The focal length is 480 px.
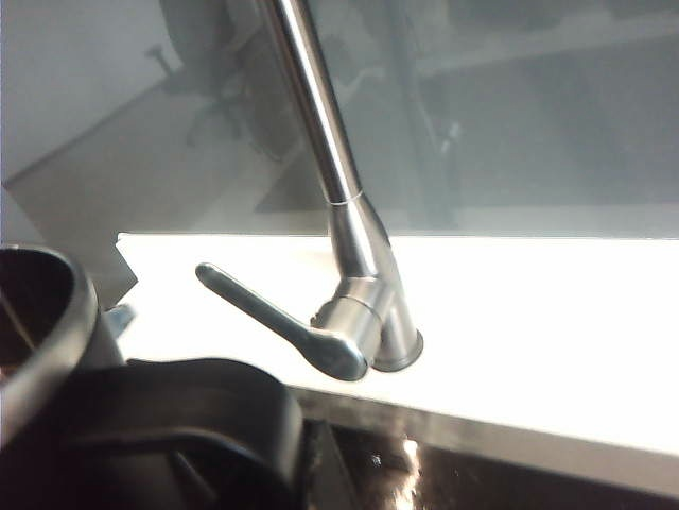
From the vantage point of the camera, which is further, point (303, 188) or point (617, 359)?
point (303, 188)

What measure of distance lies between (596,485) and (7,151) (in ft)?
1.834

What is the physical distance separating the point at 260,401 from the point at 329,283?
1.077 feet

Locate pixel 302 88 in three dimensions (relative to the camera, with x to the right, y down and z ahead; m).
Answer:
(-0.023, -0.089, 0.263)

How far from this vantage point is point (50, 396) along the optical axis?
7.2cm

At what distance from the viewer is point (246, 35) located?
1.073 ft

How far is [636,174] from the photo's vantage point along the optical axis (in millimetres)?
304

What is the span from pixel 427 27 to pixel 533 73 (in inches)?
2.71

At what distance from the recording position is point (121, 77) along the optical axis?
374mm

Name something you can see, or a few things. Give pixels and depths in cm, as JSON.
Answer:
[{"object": "mug", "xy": [47, 319], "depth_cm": 11.0}]

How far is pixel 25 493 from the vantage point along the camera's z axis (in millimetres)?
69

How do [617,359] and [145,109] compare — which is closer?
[617,359]

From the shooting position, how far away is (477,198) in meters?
0.350

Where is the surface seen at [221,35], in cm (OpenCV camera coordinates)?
(-8.5, -14.9, 33.2)

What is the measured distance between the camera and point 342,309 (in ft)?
0.994

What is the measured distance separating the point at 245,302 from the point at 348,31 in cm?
18.1

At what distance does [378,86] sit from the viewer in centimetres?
32.0

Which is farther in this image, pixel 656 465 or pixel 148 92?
pixel 148 92
